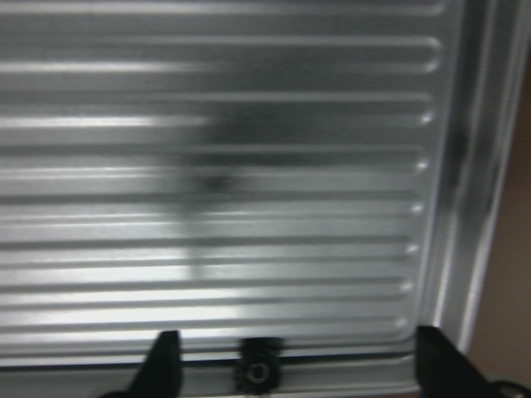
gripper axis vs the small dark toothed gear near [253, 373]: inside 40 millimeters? yes
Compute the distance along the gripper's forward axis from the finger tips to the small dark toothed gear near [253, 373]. 13 millimeters
